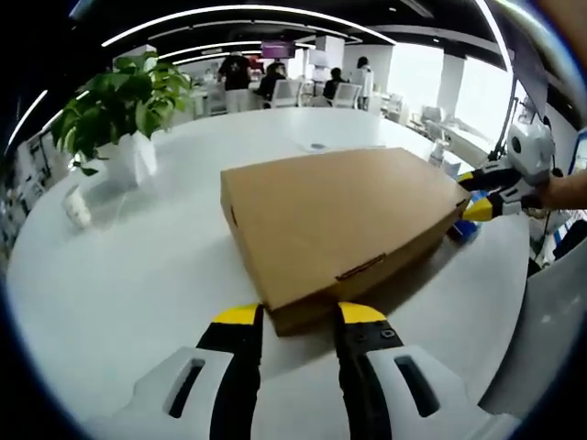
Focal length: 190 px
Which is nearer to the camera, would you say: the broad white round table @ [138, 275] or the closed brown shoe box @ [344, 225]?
the closed brown shoe box
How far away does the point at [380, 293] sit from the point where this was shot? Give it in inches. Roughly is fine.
~8 inches
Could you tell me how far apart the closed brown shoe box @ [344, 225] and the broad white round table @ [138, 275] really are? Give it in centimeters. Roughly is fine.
~26 centimeters
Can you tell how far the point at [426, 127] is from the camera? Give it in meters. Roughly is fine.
~2.84 meters
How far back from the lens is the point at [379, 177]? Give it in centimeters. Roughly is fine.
~20 centimeters
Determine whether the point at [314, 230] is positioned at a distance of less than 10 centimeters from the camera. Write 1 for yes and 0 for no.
0
